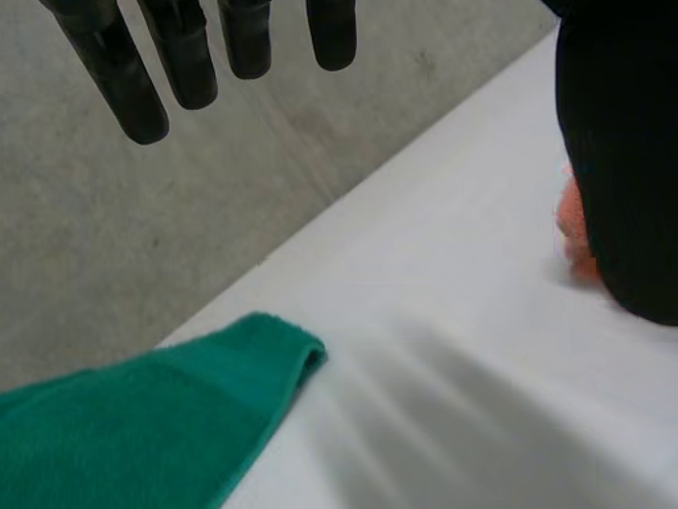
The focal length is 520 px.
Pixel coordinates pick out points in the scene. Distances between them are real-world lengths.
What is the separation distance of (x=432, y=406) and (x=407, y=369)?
38mm

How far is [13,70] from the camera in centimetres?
54.8

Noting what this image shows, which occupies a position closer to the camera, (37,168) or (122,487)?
(122,487)

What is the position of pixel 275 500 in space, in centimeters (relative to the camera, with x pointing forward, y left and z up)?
(26.8, 3.2, -12.6)

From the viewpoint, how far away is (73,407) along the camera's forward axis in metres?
0.345

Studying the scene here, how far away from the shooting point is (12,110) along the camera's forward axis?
0.554 m

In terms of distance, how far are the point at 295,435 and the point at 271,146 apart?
42.6 cm

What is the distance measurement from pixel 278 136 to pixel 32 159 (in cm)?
27.8

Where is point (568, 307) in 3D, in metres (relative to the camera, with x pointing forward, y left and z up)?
(0.250, -0.111, -0.026)

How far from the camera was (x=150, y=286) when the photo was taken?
634 millimetres

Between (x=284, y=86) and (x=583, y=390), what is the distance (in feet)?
1.752

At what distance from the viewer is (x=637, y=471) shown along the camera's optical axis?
169 millimetres

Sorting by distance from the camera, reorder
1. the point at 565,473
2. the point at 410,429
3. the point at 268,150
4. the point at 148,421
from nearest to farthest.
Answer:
the point at 565,473
the point at 410,429
the point at 148,421
the point at 268,150

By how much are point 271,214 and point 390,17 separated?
0.300 m

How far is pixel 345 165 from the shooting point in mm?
685

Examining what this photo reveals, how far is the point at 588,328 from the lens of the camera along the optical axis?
0.231 meters

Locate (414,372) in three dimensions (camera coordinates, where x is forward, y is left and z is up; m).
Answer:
(0.284, -0.041, -0.064)

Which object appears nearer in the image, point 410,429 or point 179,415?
point 410,429

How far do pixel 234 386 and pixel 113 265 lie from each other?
336mm

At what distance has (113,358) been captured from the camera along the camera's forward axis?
0.636 meters

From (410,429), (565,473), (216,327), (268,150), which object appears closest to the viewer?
(565,473)

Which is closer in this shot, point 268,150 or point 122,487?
point 122,487

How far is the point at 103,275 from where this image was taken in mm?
615
